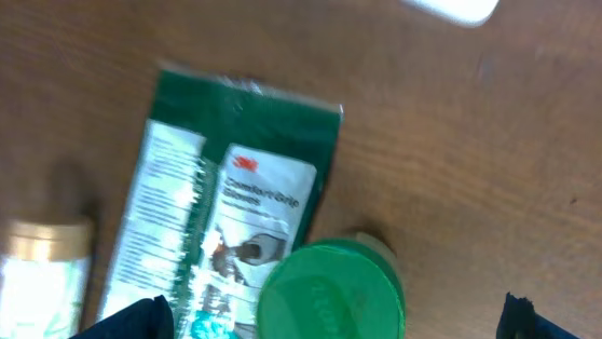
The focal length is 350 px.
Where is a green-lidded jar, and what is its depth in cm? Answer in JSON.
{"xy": [331, 302], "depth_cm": 15.0}
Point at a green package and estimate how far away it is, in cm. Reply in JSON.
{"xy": [240, 136], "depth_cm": 24.4}
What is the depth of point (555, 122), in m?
0.212
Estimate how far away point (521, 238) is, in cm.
21.3
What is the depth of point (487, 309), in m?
0.215
